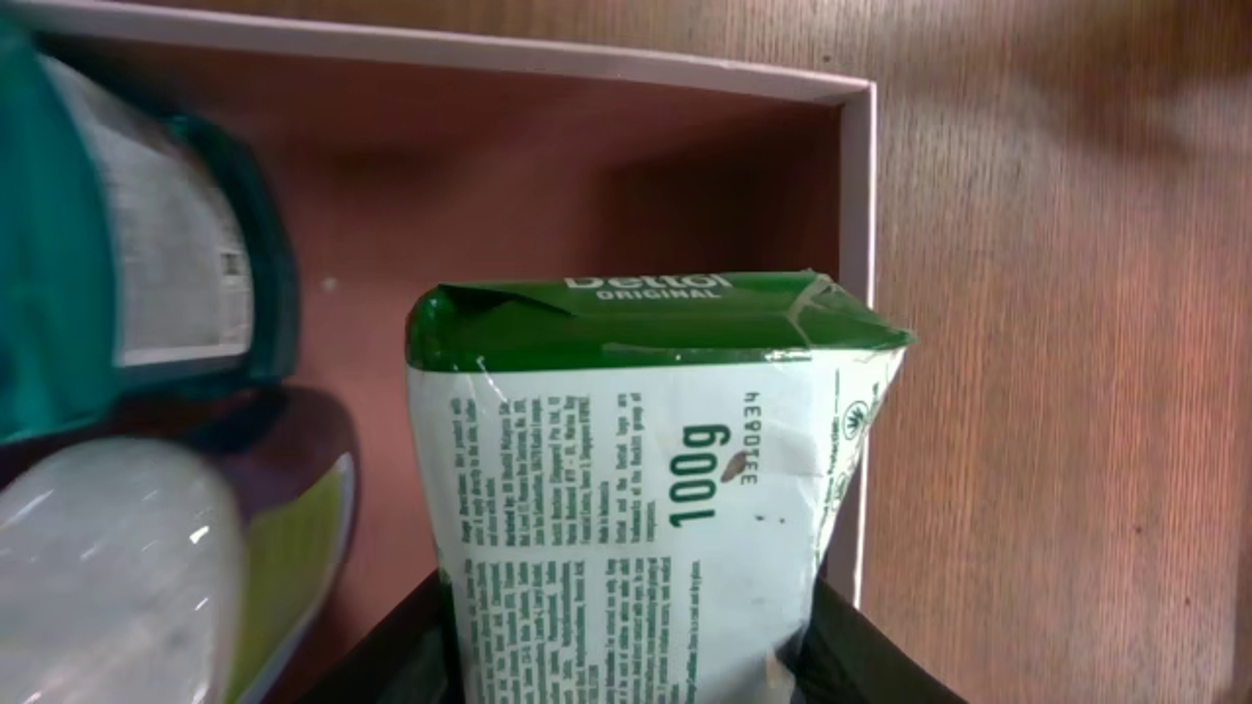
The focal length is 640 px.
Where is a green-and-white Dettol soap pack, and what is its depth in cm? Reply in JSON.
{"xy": [646, 487], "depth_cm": 6.4}
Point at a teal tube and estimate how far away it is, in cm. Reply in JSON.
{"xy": [118, 255], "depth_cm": 11.0}
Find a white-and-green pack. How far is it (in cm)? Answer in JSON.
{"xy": [135, 568], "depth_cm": 10.5}
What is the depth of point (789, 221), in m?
0.18
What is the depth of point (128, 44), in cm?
12.1
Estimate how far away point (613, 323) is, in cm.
6.3
